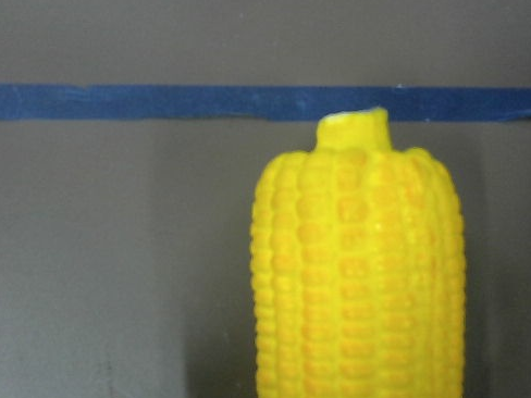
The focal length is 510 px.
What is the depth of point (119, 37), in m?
0.14
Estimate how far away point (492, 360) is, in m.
0.15
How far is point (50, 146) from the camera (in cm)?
14.2
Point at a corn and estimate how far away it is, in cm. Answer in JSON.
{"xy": [358, 262], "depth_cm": 10.7}
